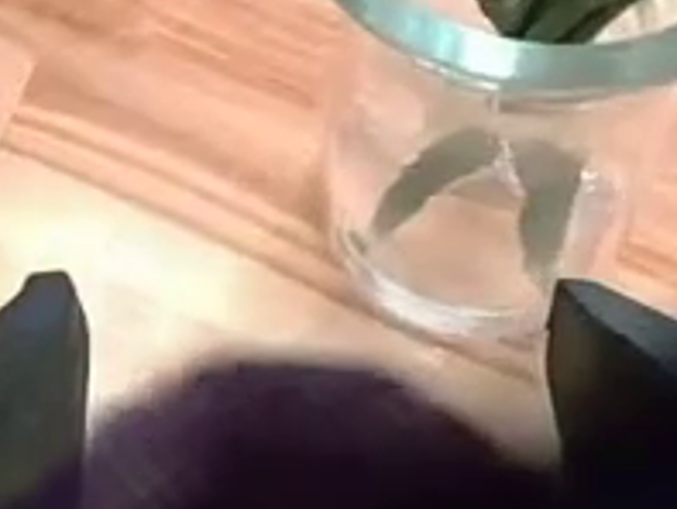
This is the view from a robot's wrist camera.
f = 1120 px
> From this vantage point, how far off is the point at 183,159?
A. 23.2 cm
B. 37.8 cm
A
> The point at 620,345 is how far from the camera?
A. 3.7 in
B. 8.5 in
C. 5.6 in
A
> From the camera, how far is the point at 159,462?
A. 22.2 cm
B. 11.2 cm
A
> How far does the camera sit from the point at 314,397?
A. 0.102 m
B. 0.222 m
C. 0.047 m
B
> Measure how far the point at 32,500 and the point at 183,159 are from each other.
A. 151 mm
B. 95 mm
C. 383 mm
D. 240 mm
A
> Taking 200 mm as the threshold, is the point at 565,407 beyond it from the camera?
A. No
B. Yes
A
